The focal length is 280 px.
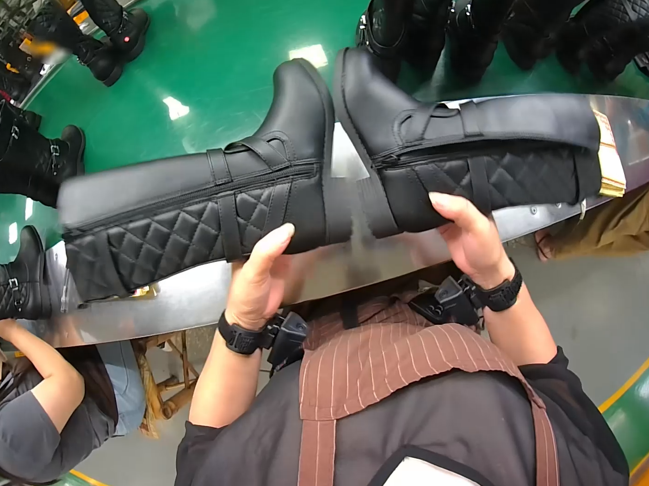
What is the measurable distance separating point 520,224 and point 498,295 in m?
0.18

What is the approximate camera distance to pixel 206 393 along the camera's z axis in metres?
0.29

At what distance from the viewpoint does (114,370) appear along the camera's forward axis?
1.836 feet

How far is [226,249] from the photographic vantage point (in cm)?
24.3

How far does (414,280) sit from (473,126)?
0.945 feet

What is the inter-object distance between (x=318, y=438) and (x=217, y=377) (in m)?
0.18

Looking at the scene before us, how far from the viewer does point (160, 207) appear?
0.22 metres

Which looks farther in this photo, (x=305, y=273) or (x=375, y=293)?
(x=305, y=273)

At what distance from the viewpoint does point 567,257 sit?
83.4 centimetres

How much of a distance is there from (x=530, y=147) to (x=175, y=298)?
500mm

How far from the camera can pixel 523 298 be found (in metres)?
0.26

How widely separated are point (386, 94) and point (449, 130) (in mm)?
68

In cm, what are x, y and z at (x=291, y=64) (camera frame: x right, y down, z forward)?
(-3.6, -18.6, 25.1)

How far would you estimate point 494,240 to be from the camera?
23.1 cm

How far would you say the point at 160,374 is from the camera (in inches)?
43.24

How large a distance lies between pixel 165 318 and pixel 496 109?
1.701 feet

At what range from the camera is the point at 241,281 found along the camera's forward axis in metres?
0.26

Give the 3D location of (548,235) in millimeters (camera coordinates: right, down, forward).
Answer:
(983, -31, 960)

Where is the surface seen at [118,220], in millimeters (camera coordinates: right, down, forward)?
(-187, -20, 207)
